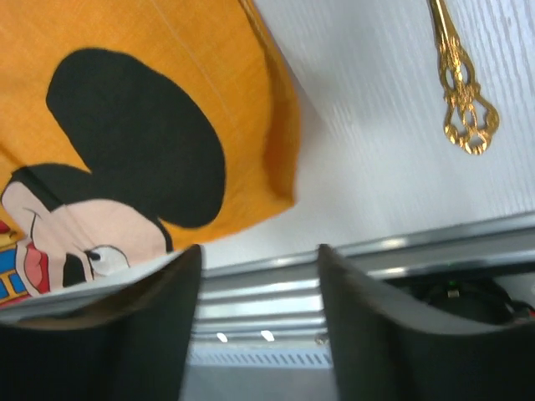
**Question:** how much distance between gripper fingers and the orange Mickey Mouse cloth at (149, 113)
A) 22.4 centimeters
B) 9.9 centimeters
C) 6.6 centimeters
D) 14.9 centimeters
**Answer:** D

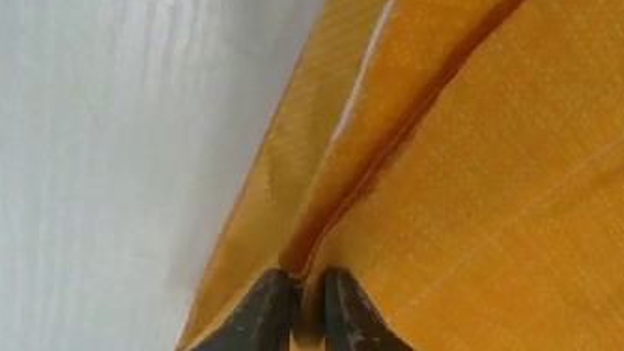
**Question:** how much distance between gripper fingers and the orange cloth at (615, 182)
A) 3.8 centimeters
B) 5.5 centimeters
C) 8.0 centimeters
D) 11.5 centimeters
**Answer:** C

